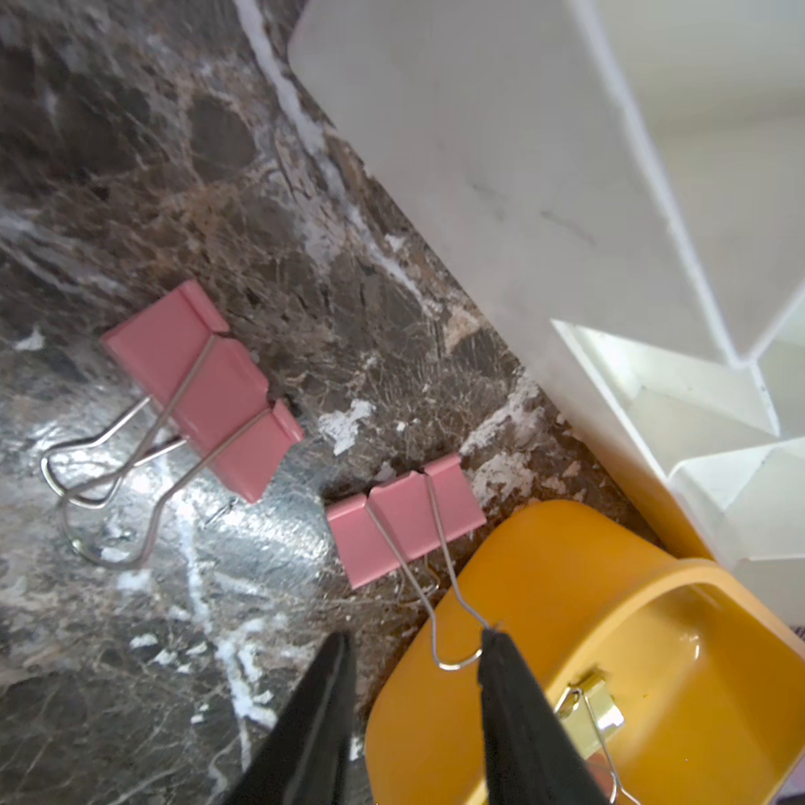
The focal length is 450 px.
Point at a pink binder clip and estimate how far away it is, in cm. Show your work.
Position in the image: (176, 347)
Edge pixels: (60, 496), (257, 368)
Size in the image = √((257 − 60)² + (496 − 368)²) = 235 px
Actual size ≈ 6.1 cm
Depth = focal length × actual size / size in the image = 450 × 6.1 / 235 = 11.7 cm
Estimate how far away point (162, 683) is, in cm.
14.9
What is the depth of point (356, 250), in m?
0.132
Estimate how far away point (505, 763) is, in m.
0.070
